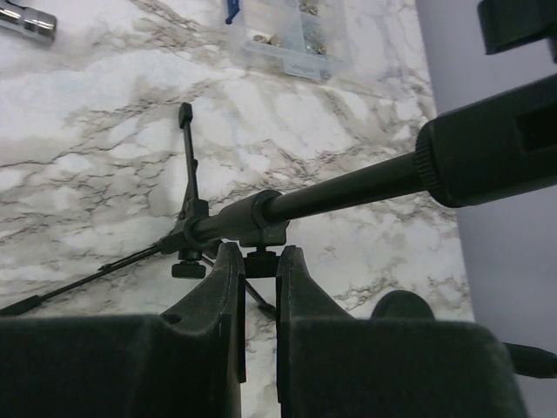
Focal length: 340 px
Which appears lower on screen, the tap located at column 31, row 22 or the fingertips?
The fingertips.
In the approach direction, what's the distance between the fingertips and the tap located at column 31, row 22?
Roughly 16.0 centimetres.
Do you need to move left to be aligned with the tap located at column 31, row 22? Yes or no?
yes
